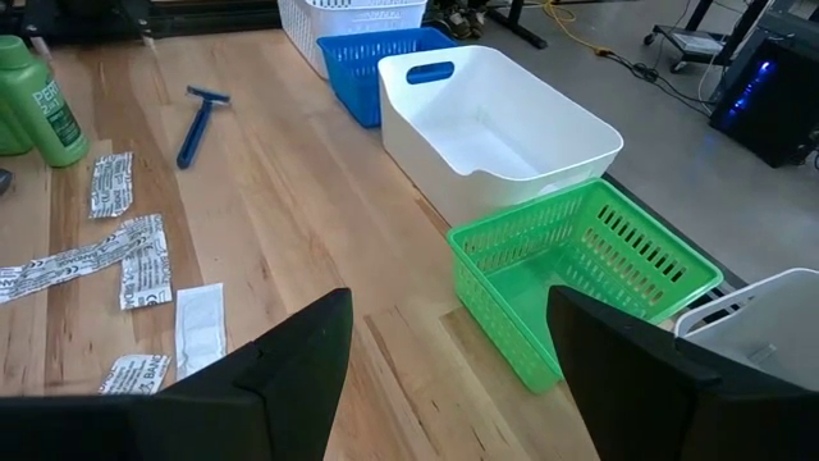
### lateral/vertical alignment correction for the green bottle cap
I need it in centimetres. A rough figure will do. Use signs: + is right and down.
-30, -7

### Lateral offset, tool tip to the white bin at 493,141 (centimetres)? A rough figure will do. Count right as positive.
7

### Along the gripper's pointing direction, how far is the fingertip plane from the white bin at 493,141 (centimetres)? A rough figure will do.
36

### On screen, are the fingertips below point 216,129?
yes

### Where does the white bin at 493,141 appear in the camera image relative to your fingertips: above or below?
above

